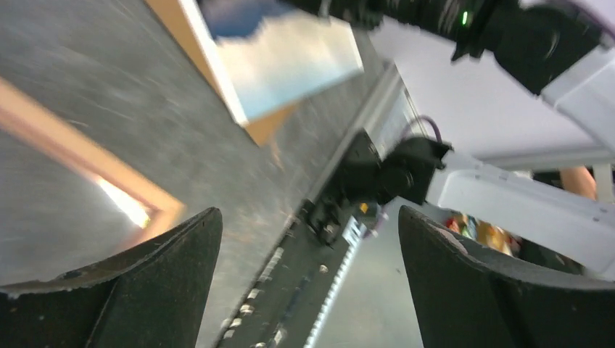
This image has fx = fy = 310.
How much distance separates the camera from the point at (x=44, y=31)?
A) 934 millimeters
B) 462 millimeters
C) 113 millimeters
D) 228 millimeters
D) 228 millimeters
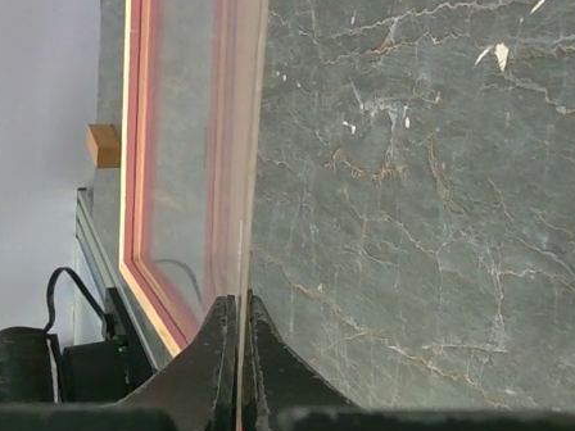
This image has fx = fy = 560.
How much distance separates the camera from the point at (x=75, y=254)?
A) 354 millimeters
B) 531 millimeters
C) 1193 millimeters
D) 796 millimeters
D) 796 millimeters
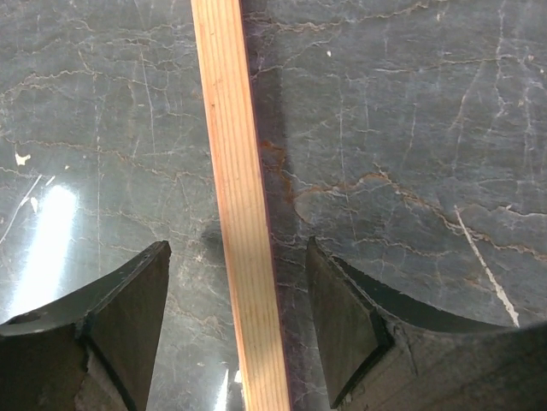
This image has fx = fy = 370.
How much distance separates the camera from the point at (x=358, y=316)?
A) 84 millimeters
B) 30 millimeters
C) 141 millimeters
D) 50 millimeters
A) 84 millimeters
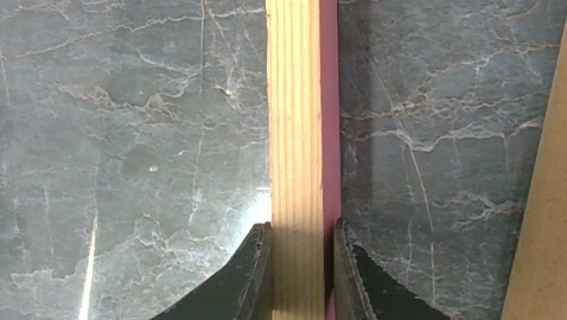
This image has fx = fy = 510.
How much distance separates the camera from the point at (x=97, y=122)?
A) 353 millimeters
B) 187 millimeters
B) 187 millimeters
